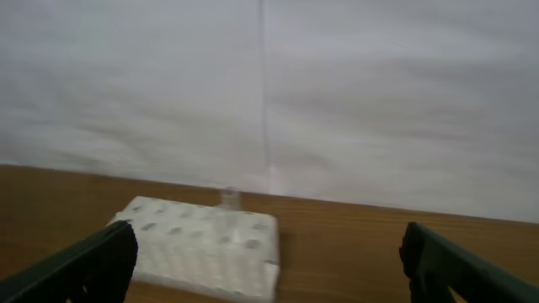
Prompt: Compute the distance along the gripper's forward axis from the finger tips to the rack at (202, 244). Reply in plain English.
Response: The forward offset of the rack at (202, 244) from the gripper's fingertips along the approach axis is 13.0 cm.

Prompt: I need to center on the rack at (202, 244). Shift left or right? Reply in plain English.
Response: The rack at (202, 244) is positioned to the gripper's left.

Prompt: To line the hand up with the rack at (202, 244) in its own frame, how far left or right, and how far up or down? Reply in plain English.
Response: In the gripper's own frame, pointing the fingers straight at the rack at (202, 244) calls for a shift of 7.0 cm left and 14.1 cm down.

